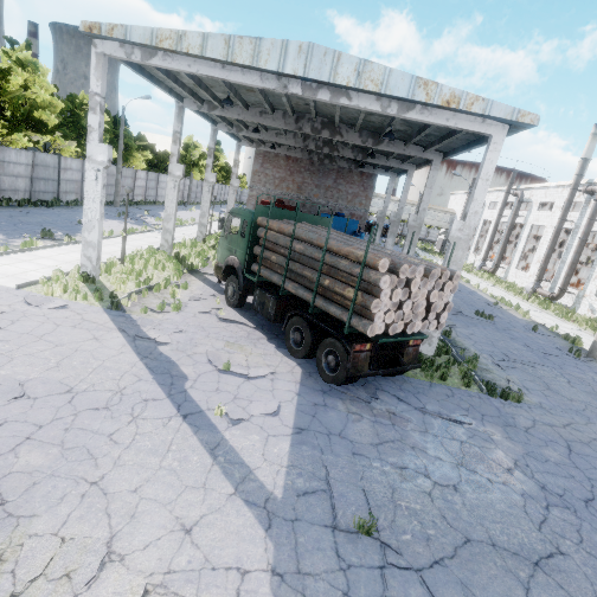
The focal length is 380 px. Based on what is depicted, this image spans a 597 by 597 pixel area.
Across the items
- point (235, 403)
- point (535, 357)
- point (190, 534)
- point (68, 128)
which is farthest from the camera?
point (68, 128)

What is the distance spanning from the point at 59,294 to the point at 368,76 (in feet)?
38.8

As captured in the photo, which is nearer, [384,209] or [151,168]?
[384,209]

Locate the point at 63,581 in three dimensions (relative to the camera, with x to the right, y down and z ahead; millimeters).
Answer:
(-2588, 3112, 4105)

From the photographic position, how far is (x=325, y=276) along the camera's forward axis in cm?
987

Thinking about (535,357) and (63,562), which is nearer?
(63,562)

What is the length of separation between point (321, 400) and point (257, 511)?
12.4 ft

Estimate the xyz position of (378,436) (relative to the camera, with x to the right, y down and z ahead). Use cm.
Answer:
(173, 299, 815)

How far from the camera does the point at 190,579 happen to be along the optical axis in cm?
442

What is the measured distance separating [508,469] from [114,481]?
7.62m

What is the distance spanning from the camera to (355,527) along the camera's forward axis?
5622mm

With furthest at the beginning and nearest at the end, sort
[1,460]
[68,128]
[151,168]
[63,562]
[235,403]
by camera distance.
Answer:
[151,168] → [68,128] → [235,403] → [1,460] → [63,562]

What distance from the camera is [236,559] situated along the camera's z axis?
15.7ft

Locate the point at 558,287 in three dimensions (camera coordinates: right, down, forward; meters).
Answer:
(22.96, -0.97, 33.63)

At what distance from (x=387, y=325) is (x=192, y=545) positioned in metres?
6.06

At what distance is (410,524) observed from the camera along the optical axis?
5961 millimetres

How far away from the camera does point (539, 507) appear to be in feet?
23.0

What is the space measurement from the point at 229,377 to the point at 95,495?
14.0ft

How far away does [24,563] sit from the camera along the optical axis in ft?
13.7

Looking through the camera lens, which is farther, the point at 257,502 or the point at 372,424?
the point at 372,424

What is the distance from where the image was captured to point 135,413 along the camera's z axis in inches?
282

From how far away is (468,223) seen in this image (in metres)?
12.7

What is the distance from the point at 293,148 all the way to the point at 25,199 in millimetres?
20103
